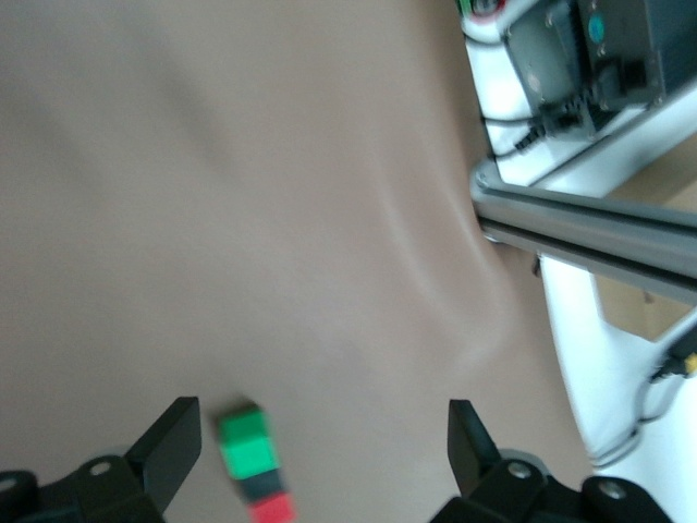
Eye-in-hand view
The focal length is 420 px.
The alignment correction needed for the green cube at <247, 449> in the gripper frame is 7 cm left and 10 cm down.
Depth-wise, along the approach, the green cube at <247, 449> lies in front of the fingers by 17 cm.
